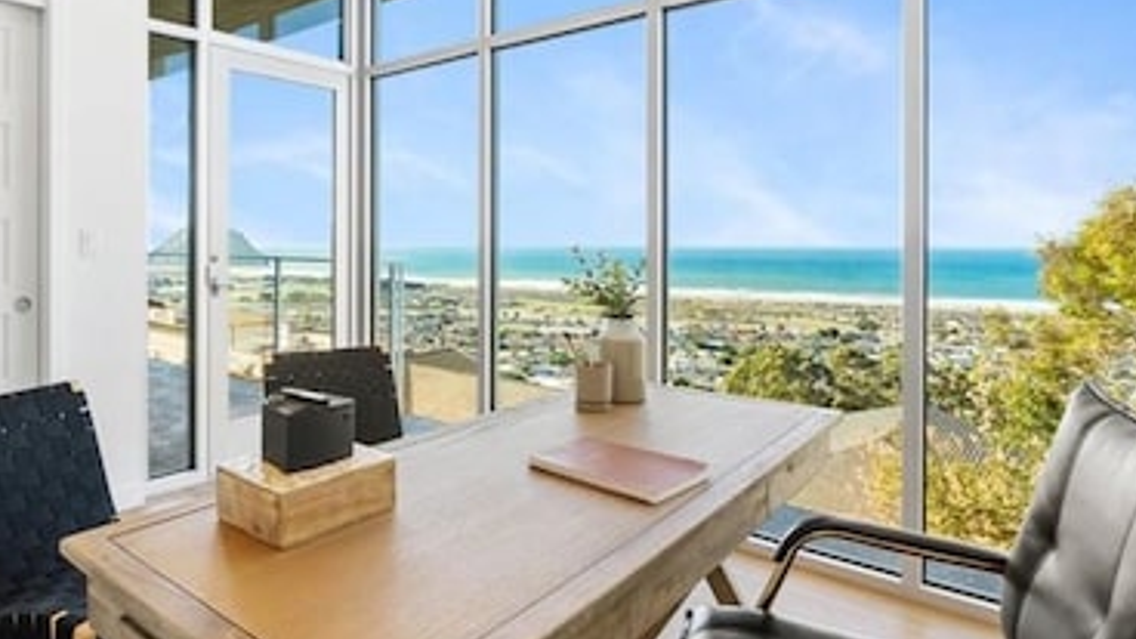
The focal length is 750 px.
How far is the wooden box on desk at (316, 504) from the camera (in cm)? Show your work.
Edges: (215, 512), (397, 484)
True size ~ 30.2 cm
Size in pixels = sqrt((397 - 215)**2 + (512 - 484)**2) = 184 px
Depth = focal length * true size / size in pixels = 750 * 30.2 / 184 = 123.1 cm
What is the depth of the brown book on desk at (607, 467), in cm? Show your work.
Edges: (537, 453), (697, 488)
True size ~ 33.5 cm
Size in pixels = sqrt((697 - 537)**2 + (488 - 453)**2) = 164 px
Depth = focal length * true size / size in pixels = 750 * 33.5 / 164 = 153.2 cm
